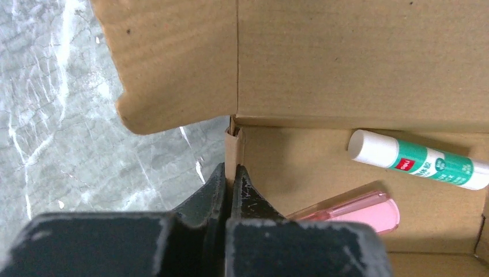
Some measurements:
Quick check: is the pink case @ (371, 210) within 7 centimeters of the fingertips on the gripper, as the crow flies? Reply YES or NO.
NO
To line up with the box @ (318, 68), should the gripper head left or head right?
right
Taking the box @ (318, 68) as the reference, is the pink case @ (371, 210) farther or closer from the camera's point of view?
farther
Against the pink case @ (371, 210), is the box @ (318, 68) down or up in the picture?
up
